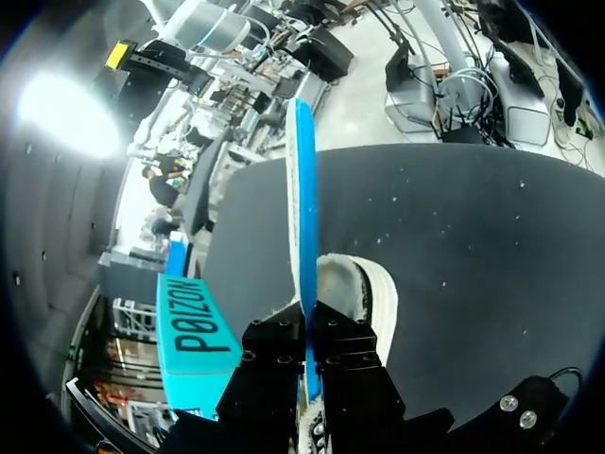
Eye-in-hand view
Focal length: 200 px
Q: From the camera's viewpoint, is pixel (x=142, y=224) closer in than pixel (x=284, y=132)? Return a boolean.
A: false
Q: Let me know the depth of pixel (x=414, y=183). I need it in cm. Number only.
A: 16.4
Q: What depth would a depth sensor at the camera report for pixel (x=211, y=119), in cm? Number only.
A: 300.9
